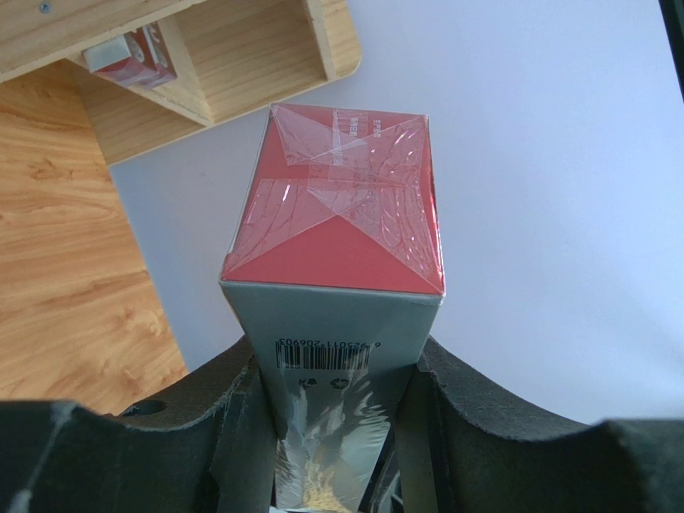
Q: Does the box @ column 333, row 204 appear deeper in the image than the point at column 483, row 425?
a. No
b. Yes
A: b.
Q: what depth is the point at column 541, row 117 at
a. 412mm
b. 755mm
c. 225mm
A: b.
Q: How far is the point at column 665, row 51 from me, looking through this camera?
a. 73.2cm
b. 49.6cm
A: a.
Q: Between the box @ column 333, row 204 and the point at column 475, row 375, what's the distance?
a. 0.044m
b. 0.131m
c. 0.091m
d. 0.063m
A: a.
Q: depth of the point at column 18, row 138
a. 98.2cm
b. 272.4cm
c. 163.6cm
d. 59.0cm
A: d.
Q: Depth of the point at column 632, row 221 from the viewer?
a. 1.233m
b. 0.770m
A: b.
